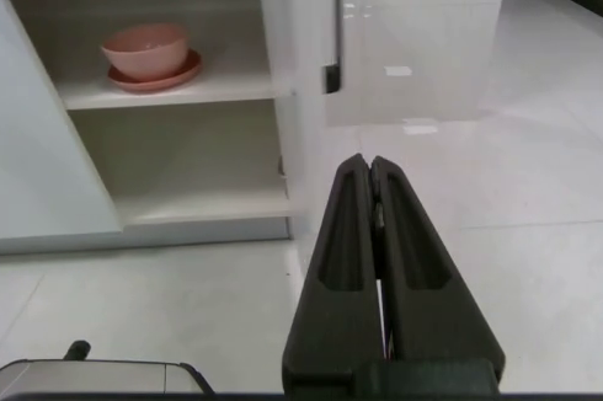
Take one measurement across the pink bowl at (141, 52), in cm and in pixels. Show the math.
Actual size ≈ 12.9 cm
Endpoints: (108, 56), (187, 48)
Size in pixels = sqrt((187 - 108)^2 + (56 - 48)^2) = 79 px
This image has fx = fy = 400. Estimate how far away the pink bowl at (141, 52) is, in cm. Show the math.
Distance from the camera = focal length * actual size / size in pixels = 400 * 12.9 / 79 = 65.3 cm
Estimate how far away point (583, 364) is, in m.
0.731
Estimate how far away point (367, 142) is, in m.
1.259
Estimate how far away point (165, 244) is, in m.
0.951
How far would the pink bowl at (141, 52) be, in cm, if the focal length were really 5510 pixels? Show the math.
Distance from the camera = focal length * actual size / size in pixels = 5510 * 12.9 / 79 = 899.7 cm
